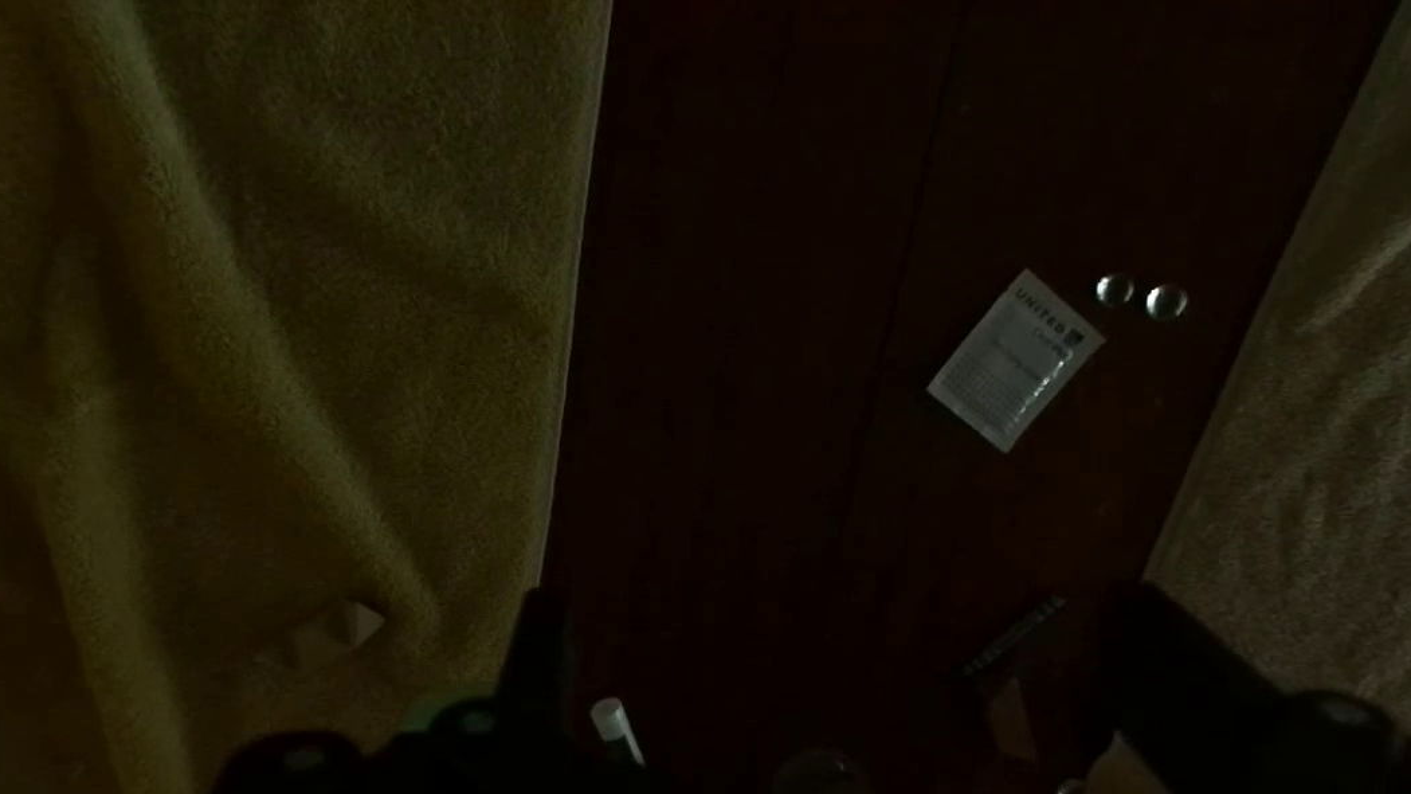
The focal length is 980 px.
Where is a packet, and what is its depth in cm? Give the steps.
Location: (1014, 360)
Edges: (963, 421), (1065, 303)
Apparent size = sqrt((1065 - 963)^2 + (421 - 303)^2) = 156 px
Physical size ≈ 7.7 cm
Depth = focal length * physical size / apparent size = 980 * 7.7 / 156 = 48.4 cm
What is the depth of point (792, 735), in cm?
59.3
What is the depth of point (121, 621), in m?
0.494
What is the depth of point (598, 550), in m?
0.532
